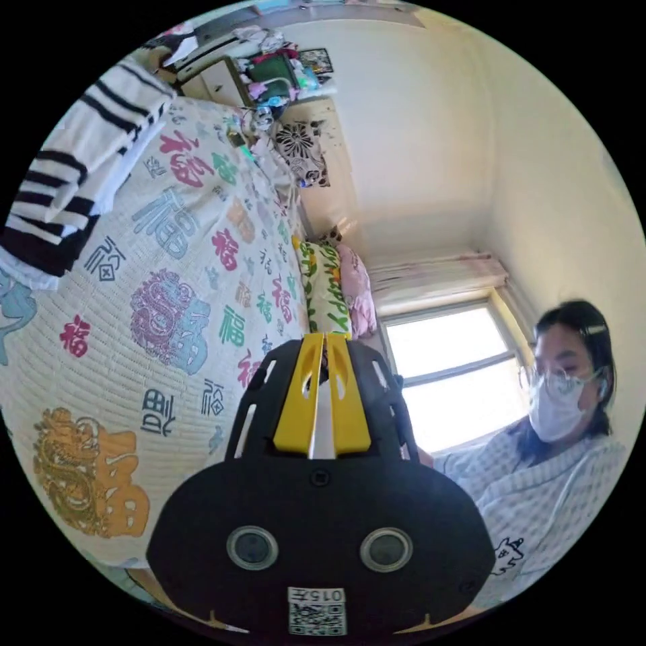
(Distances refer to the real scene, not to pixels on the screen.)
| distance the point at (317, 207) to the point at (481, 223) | 2.11 meters |
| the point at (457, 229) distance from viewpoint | 1.83 meters |
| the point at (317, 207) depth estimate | 1.56 meters |
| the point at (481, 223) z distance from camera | 1.72 meters |
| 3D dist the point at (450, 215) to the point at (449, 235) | 0.28 meters |
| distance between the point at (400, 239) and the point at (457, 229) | 0.83 meters |
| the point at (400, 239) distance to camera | 1.97 meters |
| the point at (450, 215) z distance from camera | 1.70 meters |
